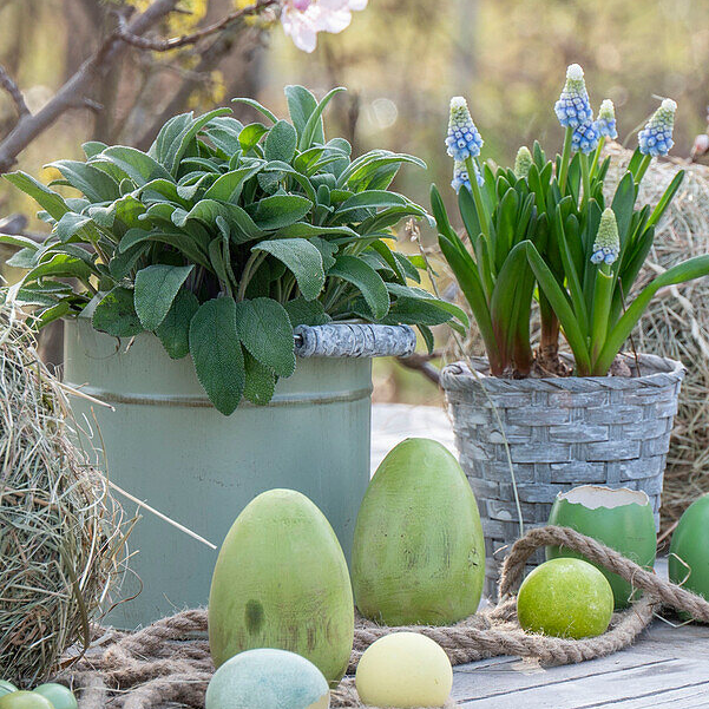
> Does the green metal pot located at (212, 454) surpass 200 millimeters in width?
No.
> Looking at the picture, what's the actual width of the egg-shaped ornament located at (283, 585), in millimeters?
It's about 62 millimeters across.
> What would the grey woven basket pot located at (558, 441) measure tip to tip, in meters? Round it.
Probably 0.12 meters.
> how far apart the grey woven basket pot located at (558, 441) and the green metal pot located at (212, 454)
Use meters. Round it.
I'd say 0.18 meters.
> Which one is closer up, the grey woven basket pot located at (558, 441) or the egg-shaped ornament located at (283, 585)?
Should be the egg-shaped ornament.
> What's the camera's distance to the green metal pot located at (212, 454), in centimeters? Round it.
Its depth is about 100 centimeters.
